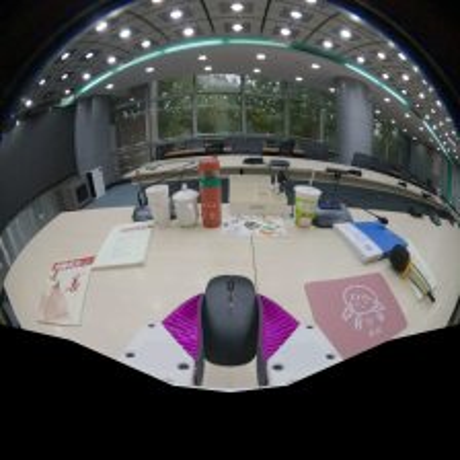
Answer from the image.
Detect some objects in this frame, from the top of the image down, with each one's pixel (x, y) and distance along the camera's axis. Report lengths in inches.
- red bottle: [210, 167]; 20.3 in
- beige box: [249, 196]; 27.1 in
- white lidded mug: [157, 196]; 21.7 in
- white cup: [157, 196]; 21.7 in
- white cup: [307, 198]; 20.3 in
- white lidded mug: [185, 200]; 21.5 in
- white cup: [187, 212]; 22.4 in
- white cup: [161, 214]; 23.2 in
- colorful sticker sheet: [233, 224]; 24.3 in
- blue and white book: [370, 241]; 18.0 in
- white paper notebook: [128, 243]; 19.9 in
- pink mouse pad: [360, 313]; 10.7 in

